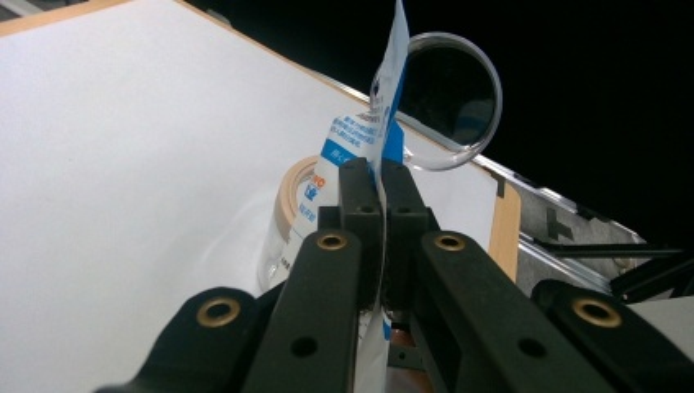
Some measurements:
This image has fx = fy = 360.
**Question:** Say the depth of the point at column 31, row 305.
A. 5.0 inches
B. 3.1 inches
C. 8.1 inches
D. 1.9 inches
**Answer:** C

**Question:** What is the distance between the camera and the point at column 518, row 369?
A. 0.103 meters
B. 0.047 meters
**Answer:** B

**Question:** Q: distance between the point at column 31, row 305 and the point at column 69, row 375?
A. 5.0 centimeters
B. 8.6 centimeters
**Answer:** A

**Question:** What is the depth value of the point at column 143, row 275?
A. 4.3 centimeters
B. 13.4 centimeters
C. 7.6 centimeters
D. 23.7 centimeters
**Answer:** D

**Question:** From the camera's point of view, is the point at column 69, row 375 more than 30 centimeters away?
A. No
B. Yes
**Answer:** A

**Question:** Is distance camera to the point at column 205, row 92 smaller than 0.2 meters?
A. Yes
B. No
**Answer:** B

